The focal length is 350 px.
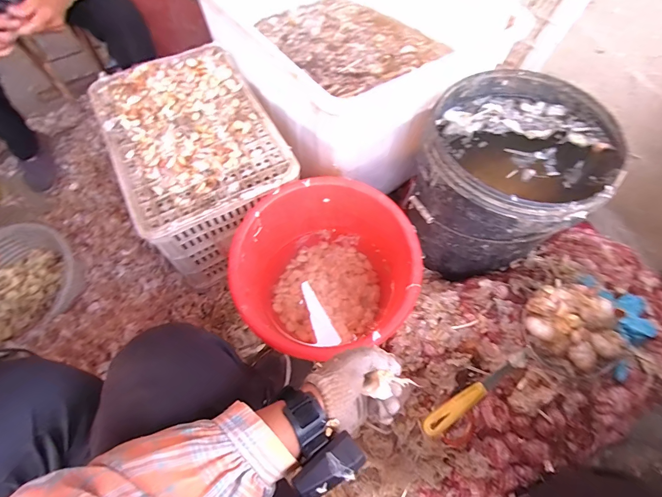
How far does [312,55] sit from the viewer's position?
964mm

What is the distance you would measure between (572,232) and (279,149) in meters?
0.759

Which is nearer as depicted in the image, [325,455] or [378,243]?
[325,455]

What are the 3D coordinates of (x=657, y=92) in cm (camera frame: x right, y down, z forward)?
(104.7, -49.8, 111.4)

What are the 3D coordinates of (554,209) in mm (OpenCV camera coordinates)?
(373, -65, 580)

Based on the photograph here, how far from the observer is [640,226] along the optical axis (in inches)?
39.50

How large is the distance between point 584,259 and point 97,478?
940 millimetres

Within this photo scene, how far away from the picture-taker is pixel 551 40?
3.393ft

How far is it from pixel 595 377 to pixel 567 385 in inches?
1.98

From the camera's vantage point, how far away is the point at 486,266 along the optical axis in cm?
80.8

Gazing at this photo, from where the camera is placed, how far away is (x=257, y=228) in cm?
69.4

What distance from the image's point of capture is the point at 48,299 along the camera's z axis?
0.836m

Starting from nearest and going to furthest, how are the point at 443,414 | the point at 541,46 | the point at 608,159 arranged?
the point at 443,414 < the point at 608,159 < the point at 541,46

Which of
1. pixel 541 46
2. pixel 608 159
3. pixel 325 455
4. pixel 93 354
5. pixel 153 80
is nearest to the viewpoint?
pixel 325 455

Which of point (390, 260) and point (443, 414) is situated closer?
point (443, 414)

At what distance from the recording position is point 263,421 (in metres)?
0.345

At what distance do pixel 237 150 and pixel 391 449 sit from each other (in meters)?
0.676

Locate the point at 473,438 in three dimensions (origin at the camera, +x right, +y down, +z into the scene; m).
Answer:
(0.274, 0.366, 0.668)

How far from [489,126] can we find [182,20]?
0.953 meters

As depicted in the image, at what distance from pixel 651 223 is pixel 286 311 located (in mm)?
1064

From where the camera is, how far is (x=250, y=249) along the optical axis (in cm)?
69.4

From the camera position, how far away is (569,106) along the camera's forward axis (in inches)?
28.56

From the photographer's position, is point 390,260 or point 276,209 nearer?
point 276,209
